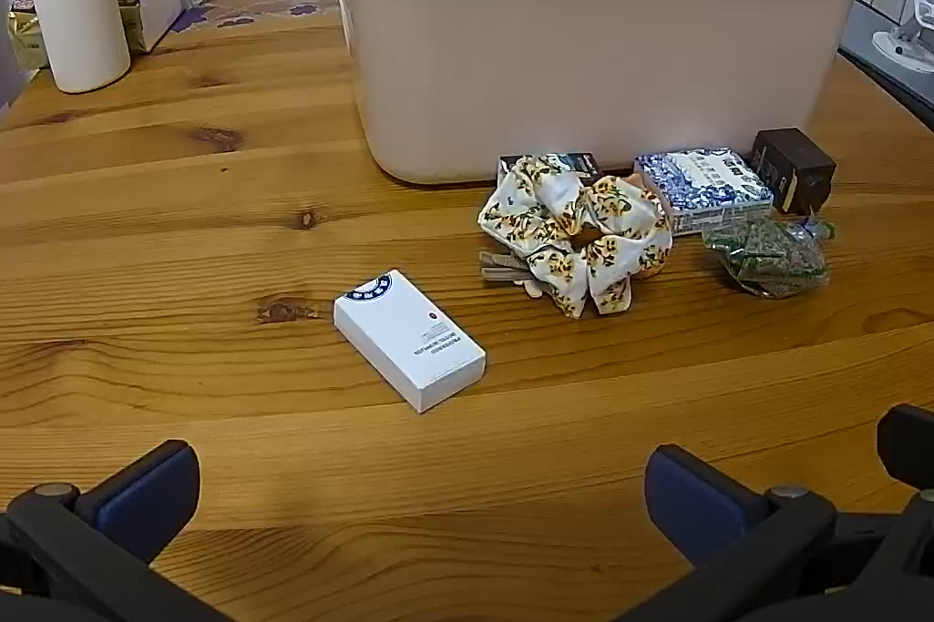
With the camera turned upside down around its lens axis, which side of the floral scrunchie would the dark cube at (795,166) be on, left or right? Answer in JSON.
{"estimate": "left"}
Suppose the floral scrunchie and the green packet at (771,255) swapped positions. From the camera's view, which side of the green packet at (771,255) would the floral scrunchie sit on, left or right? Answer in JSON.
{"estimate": "right"}
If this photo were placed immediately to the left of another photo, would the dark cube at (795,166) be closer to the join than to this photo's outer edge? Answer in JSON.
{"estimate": "yes"}
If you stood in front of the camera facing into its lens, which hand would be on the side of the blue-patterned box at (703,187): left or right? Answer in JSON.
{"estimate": "left"}
